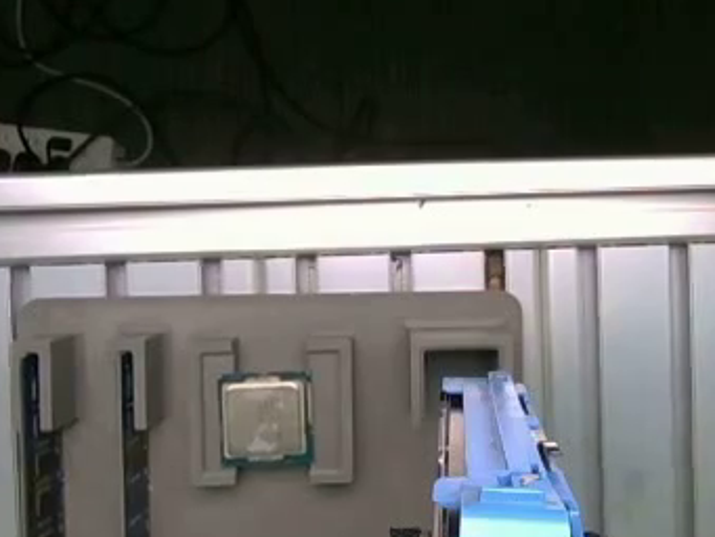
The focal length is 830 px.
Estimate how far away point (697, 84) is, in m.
1.20
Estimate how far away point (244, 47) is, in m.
1.17
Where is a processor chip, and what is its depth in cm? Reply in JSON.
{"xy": [267, 410], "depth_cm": 32.9}
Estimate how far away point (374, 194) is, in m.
0.35
